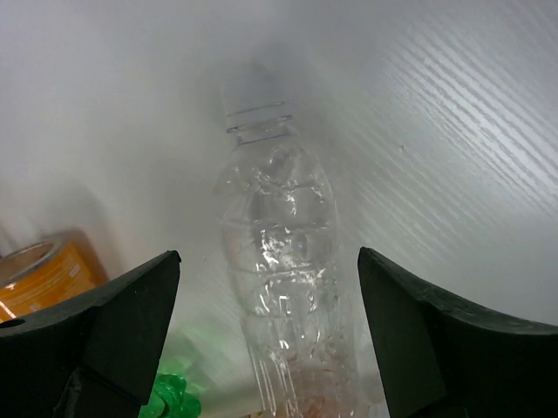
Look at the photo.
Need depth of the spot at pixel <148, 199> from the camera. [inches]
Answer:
By my estimate, the spot at pixel <148, 199> is 9.1 inches from the camera.
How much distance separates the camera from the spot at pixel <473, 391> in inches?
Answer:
The spot at pixel <473, 391> has a depth from the camera of 2.5 inches.
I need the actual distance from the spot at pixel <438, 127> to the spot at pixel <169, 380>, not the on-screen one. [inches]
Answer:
The actual distance between the spot at pixel <438, 127> and the spot at pixel <169, 380> is close to 9.9 inches.
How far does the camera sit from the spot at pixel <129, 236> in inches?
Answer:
The camera sees the spot at pixel <129, 236> at a depth of 9.6 inches.
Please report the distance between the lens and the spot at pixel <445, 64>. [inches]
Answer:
The distance from the camera to the spot at pixel <445, 64> is 6.8 inches.
